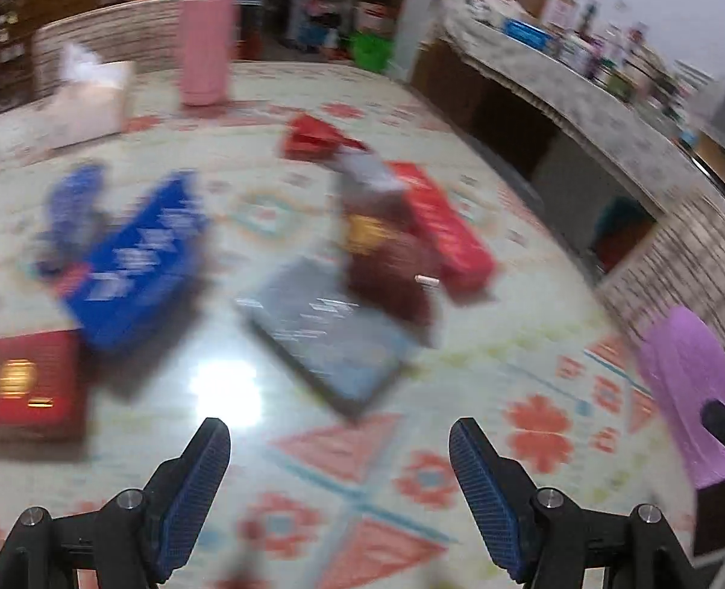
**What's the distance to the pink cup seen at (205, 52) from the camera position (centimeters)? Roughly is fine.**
33 cm

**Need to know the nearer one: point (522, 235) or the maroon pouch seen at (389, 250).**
the maroon pouch seen at (389, 250)

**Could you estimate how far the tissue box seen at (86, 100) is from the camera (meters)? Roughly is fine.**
0.27 m

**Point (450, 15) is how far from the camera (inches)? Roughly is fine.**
49 in

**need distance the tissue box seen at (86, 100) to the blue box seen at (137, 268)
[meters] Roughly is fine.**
0.29 m

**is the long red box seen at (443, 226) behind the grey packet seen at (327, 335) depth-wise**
yes

